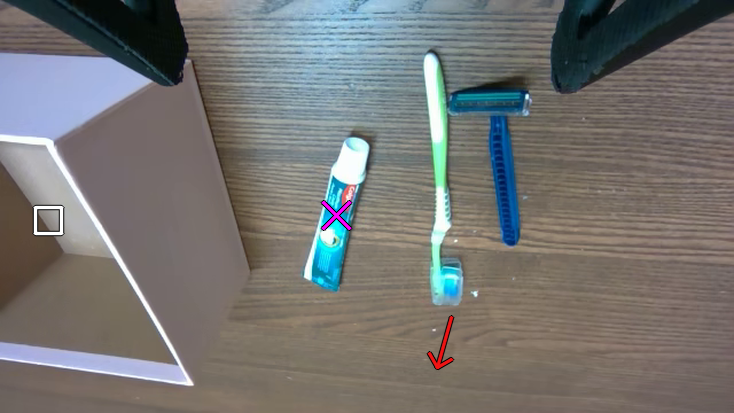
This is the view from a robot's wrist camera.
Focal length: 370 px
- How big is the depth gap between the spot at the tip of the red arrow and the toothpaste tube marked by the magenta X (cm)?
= 13.1
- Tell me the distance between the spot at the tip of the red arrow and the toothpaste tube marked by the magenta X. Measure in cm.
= 22.7
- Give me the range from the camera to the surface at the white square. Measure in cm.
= 32.4
